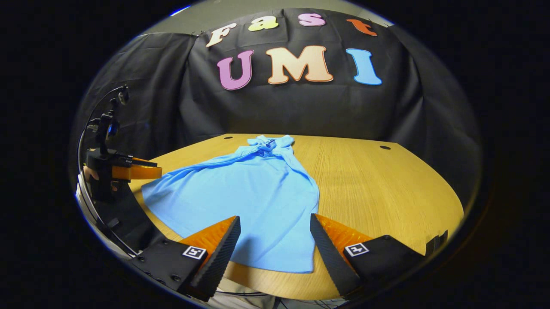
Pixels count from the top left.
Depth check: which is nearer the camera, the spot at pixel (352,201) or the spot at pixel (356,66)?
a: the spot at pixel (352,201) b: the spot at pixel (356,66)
a
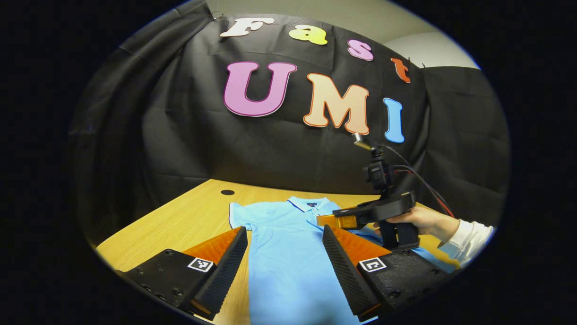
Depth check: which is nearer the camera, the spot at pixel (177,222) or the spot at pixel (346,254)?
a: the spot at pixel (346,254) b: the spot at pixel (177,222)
a
